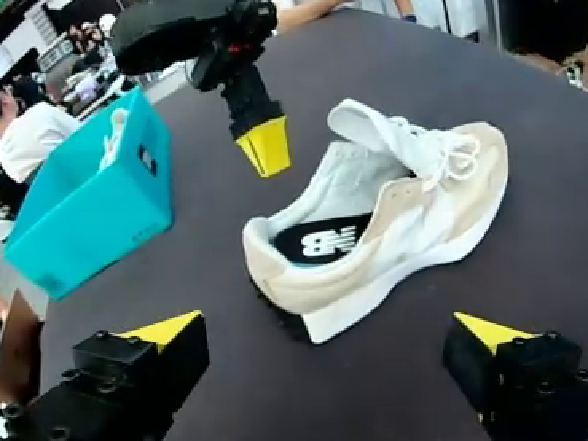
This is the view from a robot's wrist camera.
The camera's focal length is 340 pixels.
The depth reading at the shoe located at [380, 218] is 23.1 cm.
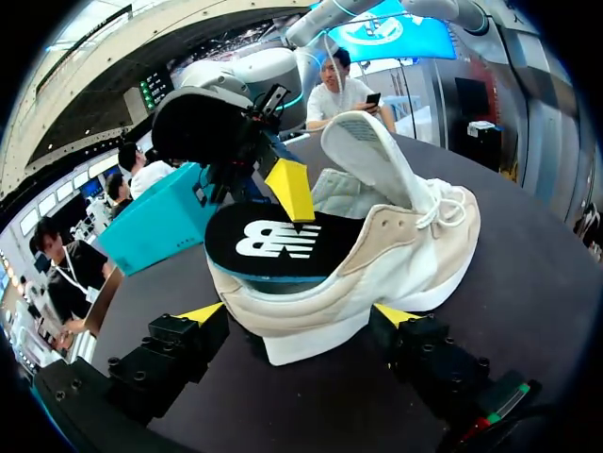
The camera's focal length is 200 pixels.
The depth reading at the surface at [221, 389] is 14.1 cm.
